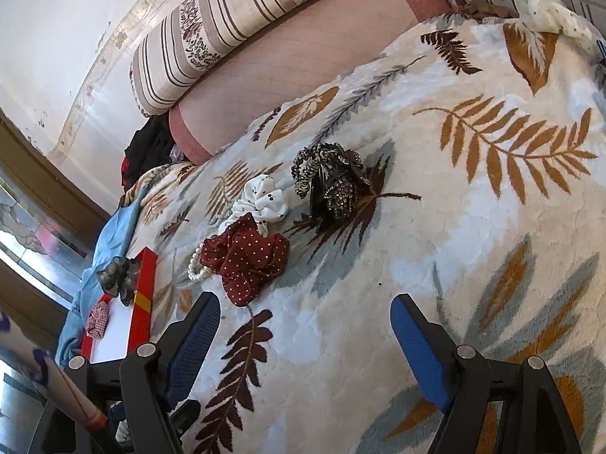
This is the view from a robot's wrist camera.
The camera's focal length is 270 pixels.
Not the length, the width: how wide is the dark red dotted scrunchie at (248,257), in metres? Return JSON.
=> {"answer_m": 0.060}
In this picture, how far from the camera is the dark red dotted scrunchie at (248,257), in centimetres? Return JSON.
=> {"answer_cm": 22.6}
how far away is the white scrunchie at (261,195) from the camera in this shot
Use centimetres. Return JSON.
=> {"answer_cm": 28.6}
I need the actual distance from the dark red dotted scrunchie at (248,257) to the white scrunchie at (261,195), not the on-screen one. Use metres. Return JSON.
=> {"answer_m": 0.085}
